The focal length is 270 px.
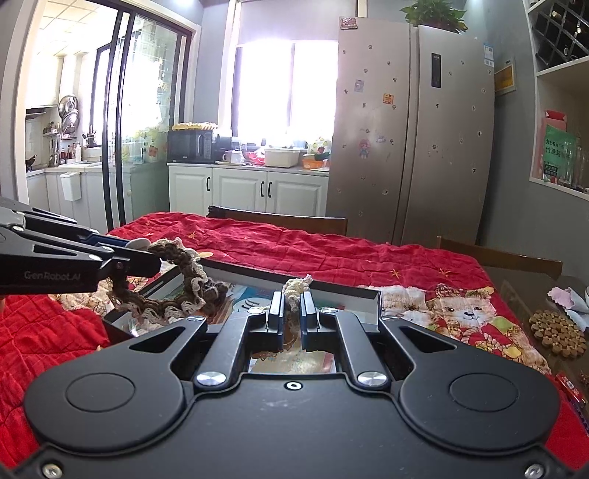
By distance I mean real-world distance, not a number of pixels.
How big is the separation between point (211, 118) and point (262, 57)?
0.726 metres

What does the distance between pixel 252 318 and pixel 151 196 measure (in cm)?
240.3

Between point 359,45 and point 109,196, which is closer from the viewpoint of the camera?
point 359,45

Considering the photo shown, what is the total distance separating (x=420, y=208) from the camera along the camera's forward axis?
53.50 inches

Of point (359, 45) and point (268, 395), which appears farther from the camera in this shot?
point (359, 45)

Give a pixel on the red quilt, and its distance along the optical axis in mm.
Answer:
[331, 251], 604 mm

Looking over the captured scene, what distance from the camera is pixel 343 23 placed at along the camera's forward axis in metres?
1.153

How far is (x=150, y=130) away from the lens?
1.973 m

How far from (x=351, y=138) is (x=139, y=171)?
167.5 cm

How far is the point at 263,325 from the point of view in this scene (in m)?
0.095

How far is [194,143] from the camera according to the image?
78.07 inches

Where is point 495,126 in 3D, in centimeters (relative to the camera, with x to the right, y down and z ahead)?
(117.1, -60.8, 117.5)

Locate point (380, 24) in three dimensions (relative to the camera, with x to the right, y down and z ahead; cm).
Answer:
(47.2, -111.7, 111.0)

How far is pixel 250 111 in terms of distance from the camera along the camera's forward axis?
2270 mm

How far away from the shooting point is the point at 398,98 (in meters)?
1.222

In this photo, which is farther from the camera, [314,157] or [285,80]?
[285,80]

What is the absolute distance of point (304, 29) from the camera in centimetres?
187.9

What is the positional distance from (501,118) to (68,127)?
455.9 centimetres
